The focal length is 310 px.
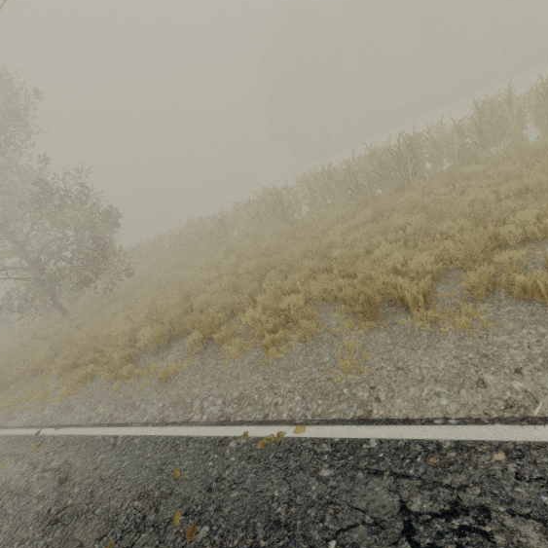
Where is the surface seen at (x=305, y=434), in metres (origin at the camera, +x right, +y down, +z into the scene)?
(0.38, 1.94, 3.69)

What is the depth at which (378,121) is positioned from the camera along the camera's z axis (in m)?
33.1

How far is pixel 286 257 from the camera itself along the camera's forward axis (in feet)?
29.6

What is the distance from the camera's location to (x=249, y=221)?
16304 mm

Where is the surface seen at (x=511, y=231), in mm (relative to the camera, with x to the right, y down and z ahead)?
(4412, -789, 5717)

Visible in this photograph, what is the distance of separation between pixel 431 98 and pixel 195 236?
89.1ft

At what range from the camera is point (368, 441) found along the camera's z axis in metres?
3.25

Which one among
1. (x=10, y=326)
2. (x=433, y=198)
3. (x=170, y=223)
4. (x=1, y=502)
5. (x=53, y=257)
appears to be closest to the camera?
(x=1, y=502)

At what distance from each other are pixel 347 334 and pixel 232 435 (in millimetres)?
2434

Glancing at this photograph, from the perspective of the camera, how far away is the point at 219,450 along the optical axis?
4069mm

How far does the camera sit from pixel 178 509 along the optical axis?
3.50 meters

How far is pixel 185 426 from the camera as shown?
15.9ft

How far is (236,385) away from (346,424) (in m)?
2.41

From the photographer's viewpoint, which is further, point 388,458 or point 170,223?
point 170,223

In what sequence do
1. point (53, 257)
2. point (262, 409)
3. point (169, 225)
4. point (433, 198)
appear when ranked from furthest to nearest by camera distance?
point (169, 225) → point (53, 257) → point (433, 198) → point (262, 409)

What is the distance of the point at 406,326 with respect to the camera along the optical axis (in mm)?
4803

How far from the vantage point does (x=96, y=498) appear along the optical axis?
4238 millimetres

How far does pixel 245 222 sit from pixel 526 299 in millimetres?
13691

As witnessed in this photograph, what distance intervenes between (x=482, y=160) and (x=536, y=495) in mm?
9654

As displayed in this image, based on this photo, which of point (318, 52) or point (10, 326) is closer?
point (10, 326)

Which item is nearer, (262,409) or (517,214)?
(262,409)
